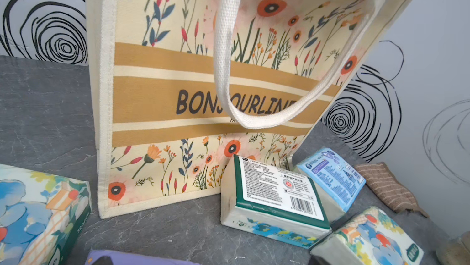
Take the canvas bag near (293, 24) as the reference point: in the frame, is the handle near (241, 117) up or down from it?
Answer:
down
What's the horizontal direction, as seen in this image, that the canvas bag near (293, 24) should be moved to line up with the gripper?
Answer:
left
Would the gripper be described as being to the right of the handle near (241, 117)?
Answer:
no
